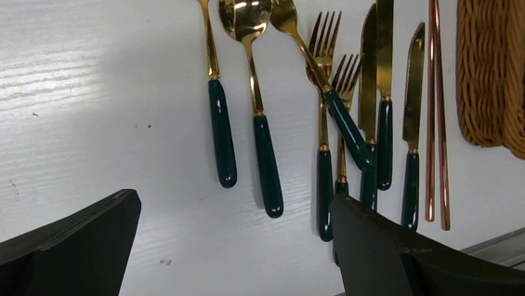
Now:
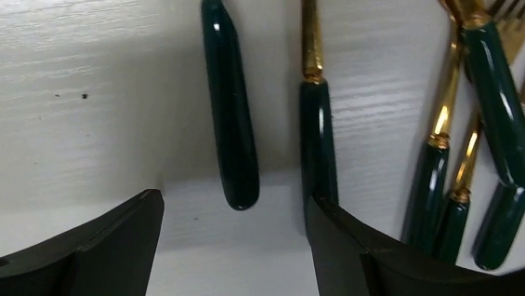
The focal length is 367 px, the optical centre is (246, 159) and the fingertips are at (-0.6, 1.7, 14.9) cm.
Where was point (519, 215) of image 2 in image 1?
[375, 190]
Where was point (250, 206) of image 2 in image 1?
[232, 186]
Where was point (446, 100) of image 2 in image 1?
[324, 128]
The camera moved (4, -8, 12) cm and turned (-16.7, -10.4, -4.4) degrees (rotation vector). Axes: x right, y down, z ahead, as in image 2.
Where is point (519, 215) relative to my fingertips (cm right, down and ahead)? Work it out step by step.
In image 1: (375, 190)
Lens distortion: small
With the camera's turn undone = (375, 190) rotated by (16.7, 10.4, 4.4) degrees = (460, 93)
Parallax in y = 93 - 215 = -122 px
Pixels from centre = 93 - 159 = -66 px
Depth = (focal length × move down - pixels from centre × move ahead) / parallax = (367 × (-8) - (-66) × 12) / (-122) = (-2936 - (-792)) / (-122) = -2144 / (-122) = 17.6 cm
Right of the camera ≈ 13.3 cm
Down from the camera ≈ 2.7 cm
From the fingertips = (right, down, depth) - fingertips = (13.3, 2.7, 17.6) - (-0.6, 1.7, 14.9) = (13.9, 1.0, 2.7) cm
Would the fingertips close on that exact spot? no
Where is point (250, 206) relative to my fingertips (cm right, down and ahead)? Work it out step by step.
In image 1: (232, 186)
Lens distortion: small
With the camera's turn undone = (232, 186) rotated by (16.7, 10.4, 4.4) degrees = (302, 79)
Parallax in y = 79 - 206 = -127 px
Pixels from centre = 79 - 159 = -80 px
Depth = (focal length × move down - pixels from centre × move ahead) / parallax = (367 × (-8) - (-80) × 12) / (-127) = (-2936 - (-960)) / (-127) = -1976 / (-127) = 15.6 cm
Right of the camera = (x - centre x) × depth / focal length = (250 - 246) × 15.6 / 367 = 0.2 cm
Down from the camera = (y - centre y) × depth / focal length = (206 - 159) × 15.6 / 367 = 2.0 cm
From the fingertips = (right, down, depth) - fingertips = (0.2, 2.0, 15.6) - (-0.6, 1.7, 14.9) = (0.8, 0.3, 0.7) cm
Would the fingertips close on that exact spot? yes
